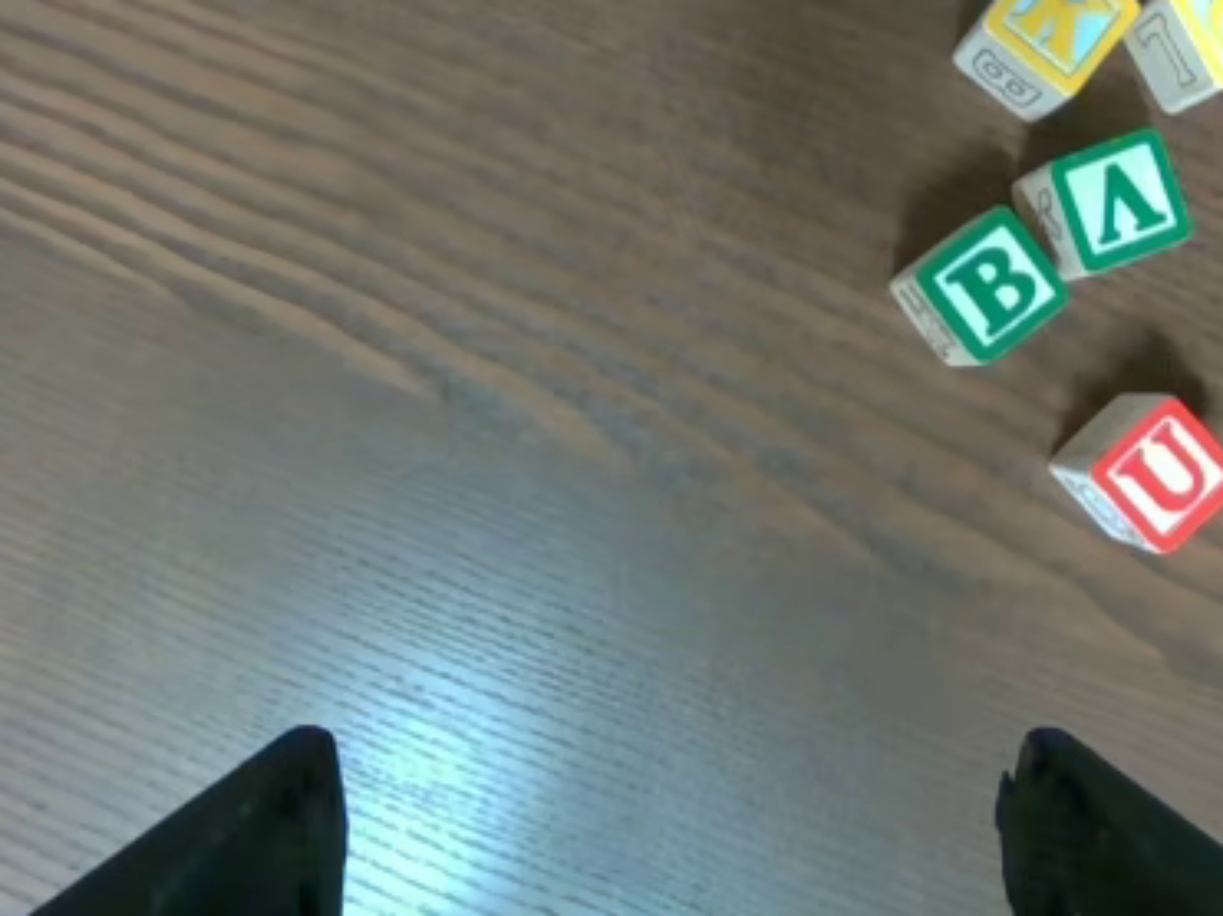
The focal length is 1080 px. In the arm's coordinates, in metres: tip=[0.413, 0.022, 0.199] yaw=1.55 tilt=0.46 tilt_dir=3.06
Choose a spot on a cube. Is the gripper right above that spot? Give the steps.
Cube: at (1049, 28)
Spot straight below the gripper: (643, 532)
Offset right in the image ≈ 0.101 m
Offset up in the image ≈ 0.131 m
Image right, in the arm's axes = (cos(yaw), sin(yaw)) = (cos(1.55), sin(1.55)) = (0.021, 1.000)
Image up, in the arm's axes = (-sin(yaw), cos(yaw)) = (-1.000, 0.021)
Move = offset right * image right + offset up * image up = 0.101 * (0.021, 1.000) + 0.131 * (-1.000, 0.021) = (-0.129, 0.104) m
Goal = tip + move = (0.413, 0.022) + (-0.129, 0.104) = (0.284, 0.126) m
Length of the move = sqrt((-0.129)^2 + 0.104^2) = 0.166 m
Lined up (within 0.02 m)? 0.166 >= 0.02, so no
